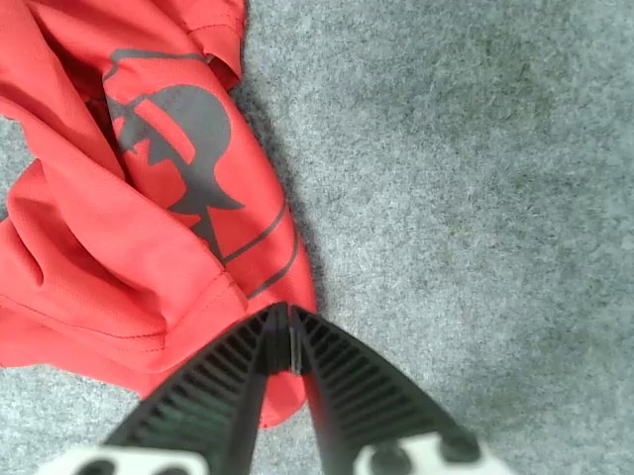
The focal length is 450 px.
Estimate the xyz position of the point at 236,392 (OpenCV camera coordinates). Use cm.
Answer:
(-1.6, 3.0, 8.8)

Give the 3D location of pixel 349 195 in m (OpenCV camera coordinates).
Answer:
(0.017, -0.022, 0.225)

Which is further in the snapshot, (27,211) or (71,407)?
(71,407)

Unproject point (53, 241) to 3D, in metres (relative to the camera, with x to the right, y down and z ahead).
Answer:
(-0.109, 0.001, 0.187)

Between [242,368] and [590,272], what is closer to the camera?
[242,368]

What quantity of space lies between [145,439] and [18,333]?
191 mm

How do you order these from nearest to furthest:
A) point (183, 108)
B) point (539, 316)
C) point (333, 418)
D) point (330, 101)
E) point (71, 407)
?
point (333, 418), point (183, 108), point (330, 101), point (539, 316), point (71, 407)

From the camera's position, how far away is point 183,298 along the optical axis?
193 millimetres

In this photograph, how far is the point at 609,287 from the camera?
0.761 feet

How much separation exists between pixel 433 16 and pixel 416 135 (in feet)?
0.17

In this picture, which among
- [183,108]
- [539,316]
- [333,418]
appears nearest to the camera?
[333,418]

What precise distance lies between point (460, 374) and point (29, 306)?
21.5cm

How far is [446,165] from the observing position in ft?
0.72

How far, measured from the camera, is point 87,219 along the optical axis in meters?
0.19

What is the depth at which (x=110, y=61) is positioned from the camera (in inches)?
7.16

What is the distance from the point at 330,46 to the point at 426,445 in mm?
183

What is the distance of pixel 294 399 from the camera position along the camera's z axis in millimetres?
207

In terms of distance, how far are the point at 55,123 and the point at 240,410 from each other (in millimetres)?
150

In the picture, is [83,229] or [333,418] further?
[83,229]

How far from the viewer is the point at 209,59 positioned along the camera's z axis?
18.9 cm

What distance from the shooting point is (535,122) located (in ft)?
0.70

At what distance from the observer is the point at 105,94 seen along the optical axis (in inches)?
7.38

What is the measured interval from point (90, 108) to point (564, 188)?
22.5 centimetres
